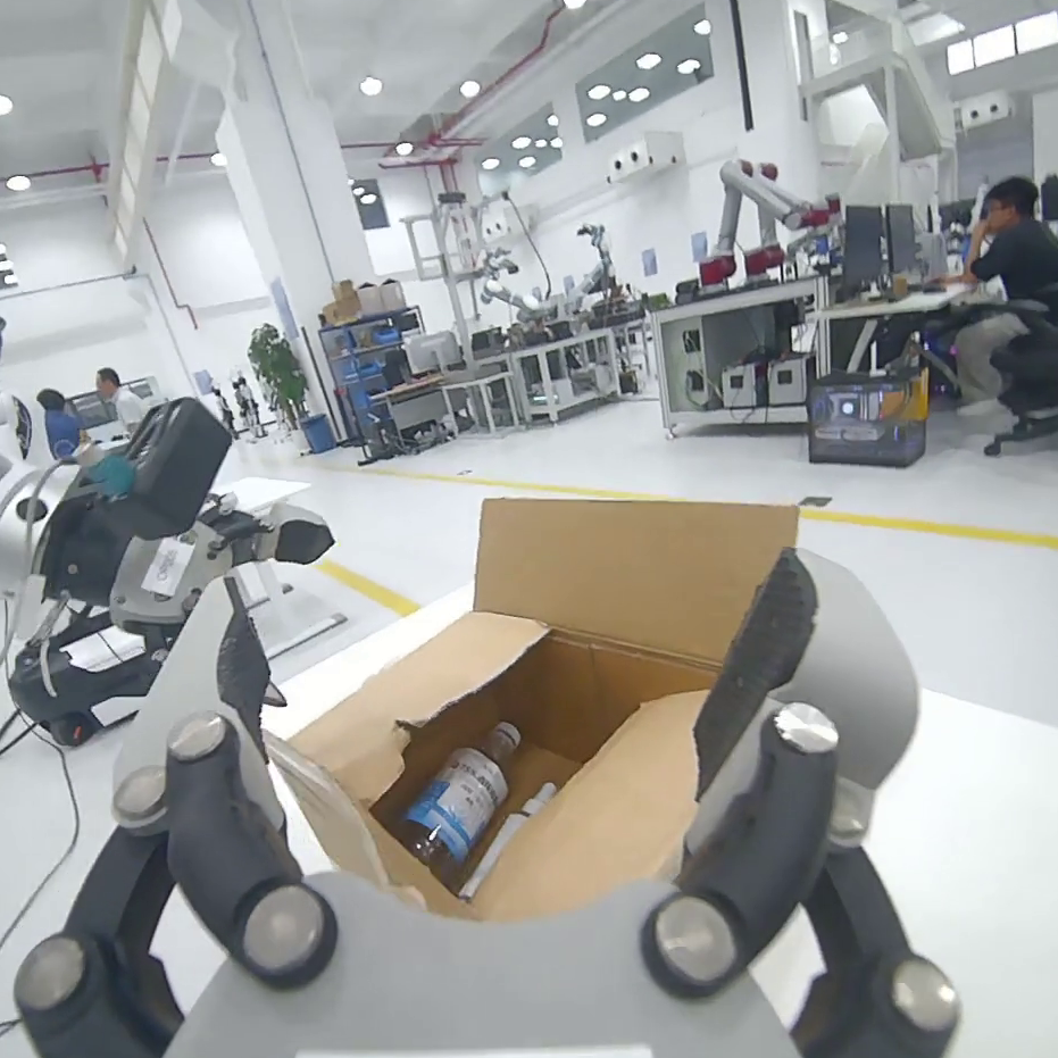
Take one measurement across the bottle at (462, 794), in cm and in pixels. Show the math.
Real size: about 5.8 cm
Edges: (434, 778), (493, 813)
Apparent size = sqrt((493 - 434)^2 + (813 - 778)^2) = 69 px
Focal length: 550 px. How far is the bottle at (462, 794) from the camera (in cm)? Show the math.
Depth = focal length * real size / apparent size = 550 * 5.8 / 69 = 46.2 cm
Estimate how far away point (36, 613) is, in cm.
29.3
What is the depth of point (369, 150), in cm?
635.4
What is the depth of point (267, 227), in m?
4.73
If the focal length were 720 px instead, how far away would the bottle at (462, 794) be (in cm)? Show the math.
Depth = focal length * real size / apparent size = 720 * 5.8 / 69 = 60.5 cm
